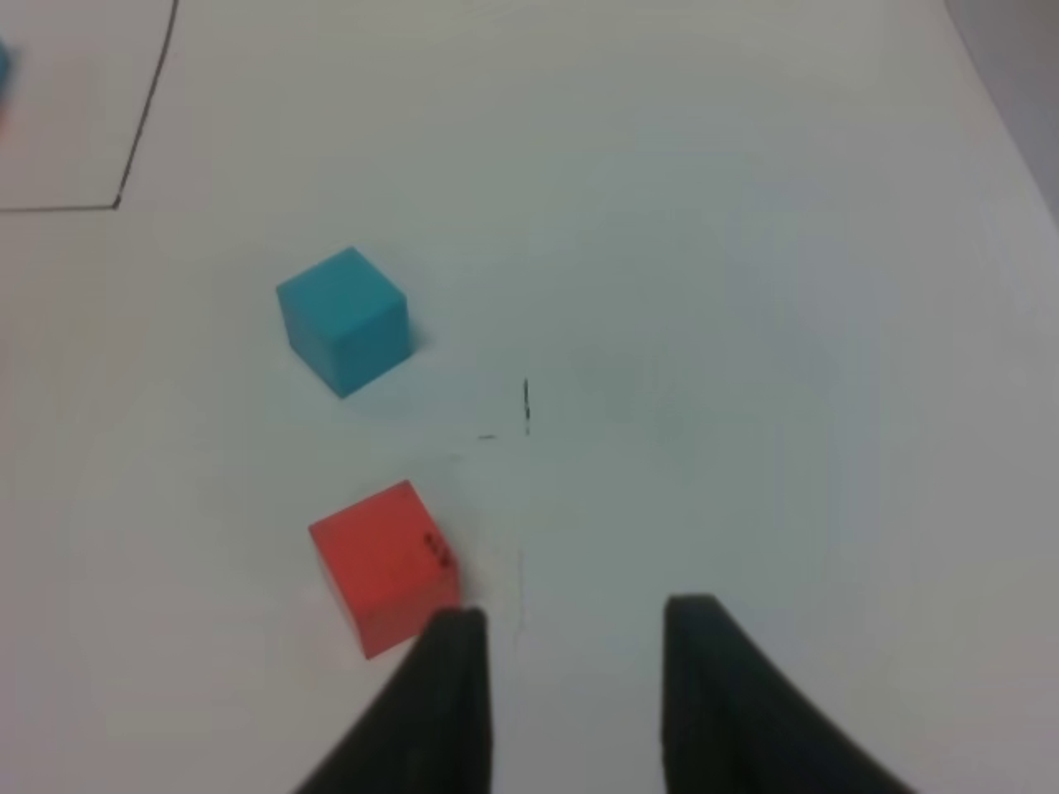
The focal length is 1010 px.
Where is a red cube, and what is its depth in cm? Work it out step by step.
Position in the image: (384, 566)
Opposite edges: (337, 592), (445, 542)
Size in pixels = sqrt((445 - 337)**2 + (592 - 542)**2) = 119 px
Real size ~ 4.1 cm
Depth = focal length * real size / size in pixels = 1010 * 4.1 / 119 = 34.8 cm
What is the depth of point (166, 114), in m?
0.56
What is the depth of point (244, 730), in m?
0.35
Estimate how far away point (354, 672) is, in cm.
36.8
